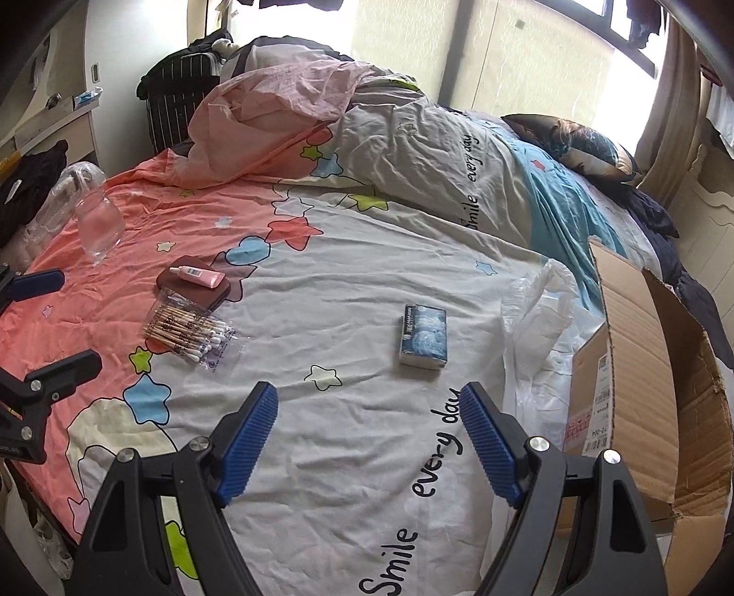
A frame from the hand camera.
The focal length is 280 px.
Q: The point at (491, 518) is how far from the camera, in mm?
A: 179 mm
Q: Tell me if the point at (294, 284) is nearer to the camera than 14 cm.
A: no
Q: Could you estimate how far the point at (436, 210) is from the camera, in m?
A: 0.425 m
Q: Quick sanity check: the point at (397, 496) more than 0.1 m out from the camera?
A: yes
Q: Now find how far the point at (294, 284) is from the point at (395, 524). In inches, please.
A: 10.5 in
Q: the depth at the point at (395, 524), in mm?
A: 175 mm
